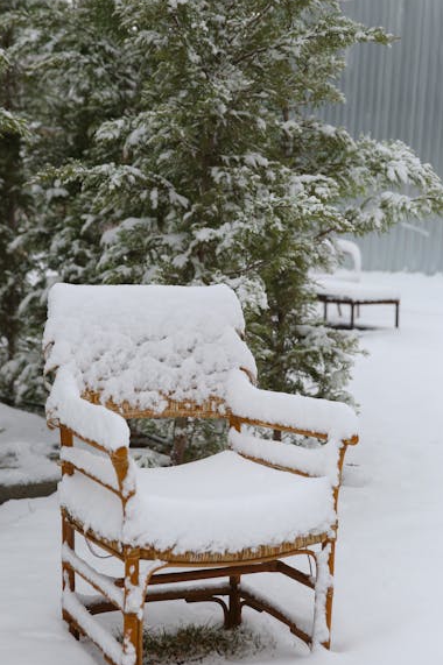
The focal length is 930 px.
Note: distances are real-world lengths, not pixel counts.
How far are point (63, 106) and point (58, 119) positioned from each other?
0.09m

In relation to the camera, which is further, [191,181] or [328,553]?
[191,181]

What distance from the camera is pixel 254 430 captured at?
464 cm

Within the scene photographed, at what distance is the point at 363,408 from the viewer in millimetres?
6413

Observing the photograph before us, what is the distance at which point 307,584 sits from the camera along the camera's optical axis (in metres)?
2.54

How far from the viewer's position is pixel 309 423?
2.51 m

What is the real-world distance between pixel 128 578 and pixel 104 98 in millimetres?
3296

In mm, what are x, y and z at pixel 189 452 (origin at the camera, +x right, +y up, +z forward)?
(-150, -561, 4356)

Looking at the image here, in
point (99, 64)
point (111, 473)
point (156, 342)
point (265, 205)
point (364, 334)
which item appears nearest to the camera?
point (111, 473)

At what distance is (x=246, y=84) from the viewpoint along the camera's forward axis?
4.13 m

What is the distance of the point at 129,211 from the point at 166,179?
1.28 ft

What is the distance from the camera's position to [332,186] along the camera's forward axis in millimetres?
4236

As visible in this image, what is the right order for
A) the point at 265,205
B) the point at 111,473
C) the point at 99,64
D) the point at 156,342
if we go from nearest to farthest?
the point at 111,473 < the point at 156,342 < the point at 265,205 < the point at 99,64

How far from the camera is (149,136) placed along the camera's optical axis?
448 cm

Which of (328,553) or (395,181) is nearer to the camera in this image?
(328,553)

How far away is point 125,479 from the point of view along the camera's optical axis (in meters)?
2.14

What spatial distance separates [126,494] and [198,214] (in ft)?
7.67

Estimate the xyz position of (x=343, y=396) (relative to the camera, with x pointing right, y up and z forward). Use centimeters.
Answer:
(63, -33, 480)

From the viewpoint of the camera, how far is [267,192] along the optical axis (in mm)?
4175

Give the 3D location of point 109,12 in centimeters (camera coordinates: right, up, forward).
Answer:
(-55, 158, 459)

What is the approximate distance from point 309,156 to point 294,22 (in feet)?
2.25

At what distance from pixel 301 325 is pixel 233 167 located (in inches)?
37.6

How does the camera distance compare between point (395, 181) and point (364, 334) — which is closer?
point (395, 181)
